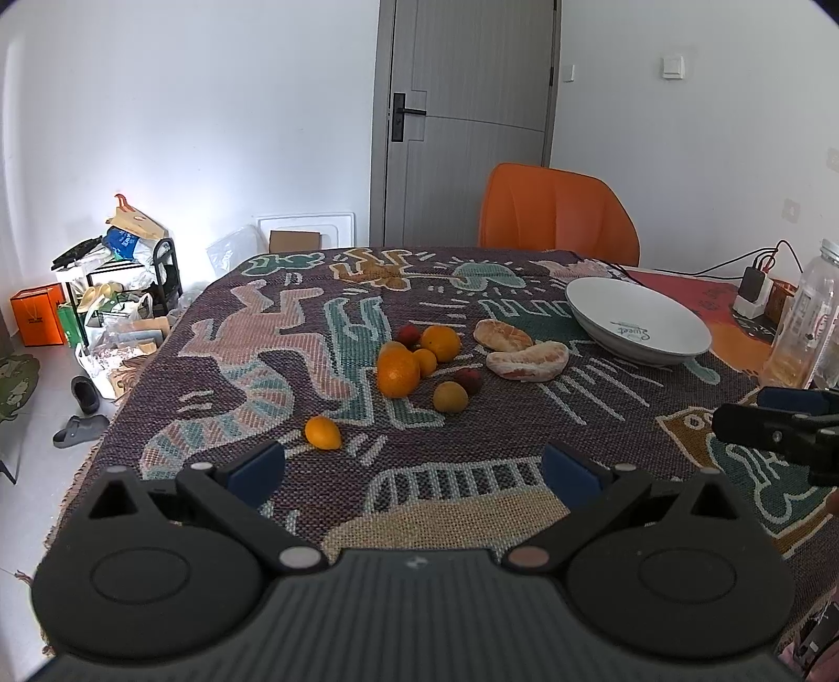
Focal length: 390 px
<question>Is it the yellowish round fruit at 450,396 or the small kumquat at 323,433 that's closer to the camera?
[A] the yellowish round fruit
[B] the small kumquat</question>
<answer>B</answer>
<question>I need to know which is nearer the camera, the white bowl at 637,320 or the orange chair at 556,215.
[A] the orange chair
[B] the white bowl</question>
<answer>B</answer>
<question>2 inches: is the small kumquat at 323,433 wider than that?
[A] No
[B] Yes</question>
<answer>A</answer>
